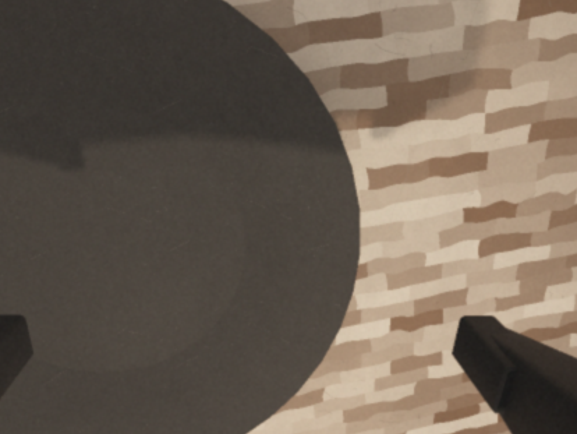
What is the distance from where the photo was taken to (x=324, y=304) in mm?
169

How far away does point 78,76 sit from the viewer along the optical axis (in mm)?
131

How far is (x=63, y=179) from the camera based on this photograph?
5.61 inches

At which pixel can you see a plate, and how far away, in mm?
[74, 204], 146 mm

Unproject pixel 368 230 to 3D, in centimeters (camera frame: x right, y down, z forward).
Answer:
(3.4, 0.6, 18.5)

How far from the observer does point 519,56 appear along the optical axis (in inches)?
7.02

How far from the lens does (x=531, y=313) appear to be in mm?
224

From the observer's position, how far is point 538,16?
6.89 inches

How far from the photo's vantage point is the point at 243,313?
17.5 centimetres

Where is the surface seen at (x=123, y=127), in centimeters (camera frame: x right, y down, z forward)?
(-5.9, -3.2, 14.3)

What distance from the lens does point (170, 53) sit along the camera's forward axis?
0.131m
